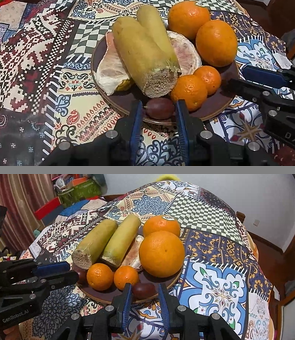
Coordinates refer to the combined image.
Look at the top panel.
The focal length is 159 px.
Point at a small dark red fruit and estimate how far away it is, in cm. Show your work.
Location: (160, 111)
Edge pixels: (158, 97), (161, 120)
Size in the image = sqrt((161 - 158)**2 + (120 - 97)**2) = 23 px
True size ~ 2.0 cm
Distance = focal length * true size / size in the image = 159 * 2.0 / 23 = 13.8 cm
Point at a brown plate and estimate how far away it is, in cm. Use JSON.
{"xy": [214, 104], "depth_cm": 15.9}
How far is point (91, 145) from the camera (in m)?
0.068
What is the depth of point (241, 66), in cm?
22.1
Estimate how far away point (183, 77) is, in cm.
14.8
